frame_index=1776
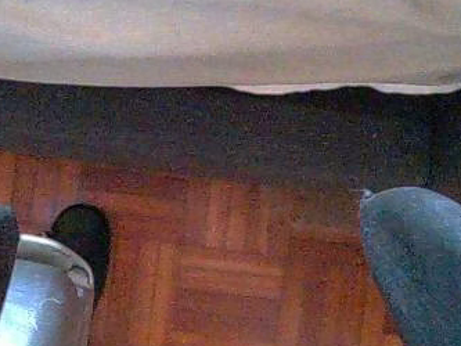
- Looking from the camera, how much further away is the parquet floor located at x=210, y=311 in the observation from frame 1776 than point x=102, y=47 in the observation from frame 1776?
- 43.3cm.
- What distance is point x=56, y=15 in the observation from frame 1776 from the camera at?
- 26.4cm.
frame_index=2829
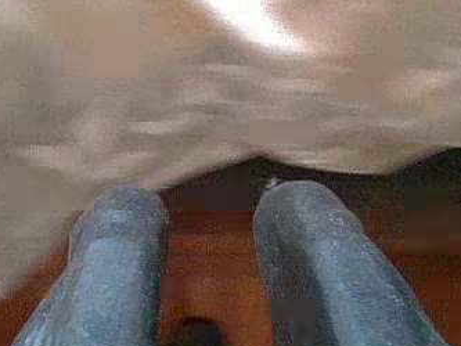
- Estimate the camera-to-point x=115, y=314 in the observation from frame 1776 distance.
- 69.6cm.
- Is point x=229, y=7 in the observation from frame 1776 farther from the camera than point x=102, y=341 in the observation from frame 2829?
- Yep.
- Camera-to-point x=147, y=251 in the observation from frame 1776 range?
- 70.3cm.
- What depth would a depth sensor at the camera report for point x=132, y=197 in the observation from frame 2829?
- 9.1cm.
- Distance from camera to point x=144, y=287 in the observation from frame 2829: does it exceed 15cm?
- Nope.
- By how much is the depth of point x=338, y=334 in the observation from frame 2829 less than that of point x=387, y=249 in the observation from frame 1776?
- 3.5cm.
